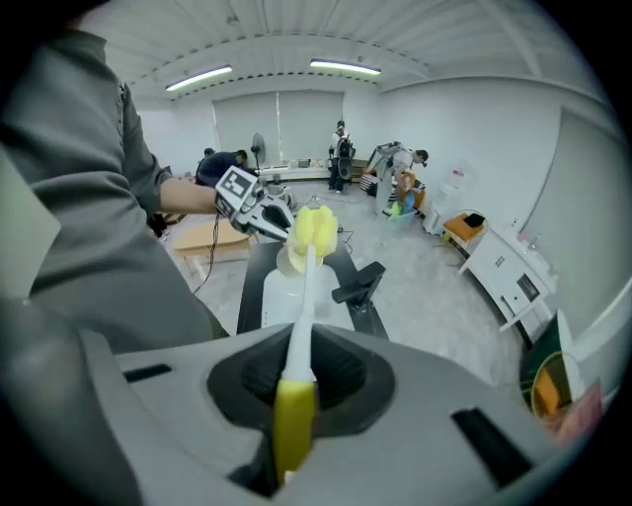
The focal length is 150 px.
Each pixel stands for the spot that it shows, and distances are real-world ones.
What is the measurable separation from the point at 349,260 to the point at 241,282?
121.7 centimetres

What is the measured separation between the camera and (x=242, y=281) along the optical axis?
4.854ft

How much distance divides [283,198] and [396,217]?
187.6 centimetres

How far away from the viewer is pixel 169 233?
228.3cm

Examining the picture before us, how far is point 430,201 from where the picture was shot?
7.571 feet

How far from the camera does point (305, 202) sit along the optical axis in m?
3.003

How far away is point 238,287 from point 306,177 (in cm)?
375.6

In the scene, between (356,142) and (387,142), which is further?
(356,142)

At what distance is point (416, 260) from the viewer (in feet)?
5.620

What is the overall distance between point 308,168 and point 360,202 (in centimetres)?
200.6

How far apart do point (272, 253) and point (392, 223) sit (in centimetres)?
218.6

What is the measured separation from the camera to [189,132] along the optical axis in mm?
2769

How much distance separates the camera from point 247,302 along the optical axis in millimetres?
527

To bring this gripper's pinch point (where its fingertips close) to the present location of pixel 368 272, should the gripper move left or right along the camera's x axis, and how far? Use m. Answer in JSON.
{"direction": "right", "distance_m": 0.177}

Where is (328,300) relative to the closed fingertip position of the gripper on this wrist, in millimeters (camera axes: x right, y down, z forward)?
(83, 133, 437)

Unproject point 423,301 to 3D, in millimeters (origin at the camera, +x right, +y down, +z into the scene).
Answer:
(1190, 520, 1274)

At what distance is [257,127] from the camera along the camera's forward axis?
314.0 centimetres

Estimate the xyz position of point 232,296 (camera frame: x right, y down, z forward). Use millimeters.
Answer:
(-737, 443, 1335)

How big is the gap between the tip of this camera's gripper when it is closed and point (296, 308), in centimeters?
44.8

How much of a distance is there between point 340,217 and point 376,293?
4.922 feet

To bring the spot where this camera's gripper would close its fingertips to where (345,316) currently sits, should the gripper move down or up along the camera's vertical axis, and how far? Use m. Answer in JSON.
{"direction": "down", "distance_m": 0.175}

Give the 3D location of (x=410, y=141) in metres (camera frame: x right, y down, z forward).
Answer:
(2.204, -2.370, 2.403)

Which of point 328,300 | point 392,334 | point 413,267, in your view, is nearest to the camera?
point 328,300

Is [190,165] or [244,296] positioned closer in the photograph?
[244,296]

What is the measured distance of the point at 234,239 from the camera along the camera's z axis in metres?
1.343

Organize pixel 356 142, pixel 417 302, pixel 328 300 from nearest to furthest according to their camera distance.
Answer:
pixel 328 300 < pixel 417 302 < pixel 356 142

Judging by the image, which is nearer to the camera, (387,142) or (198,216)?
(198,216)
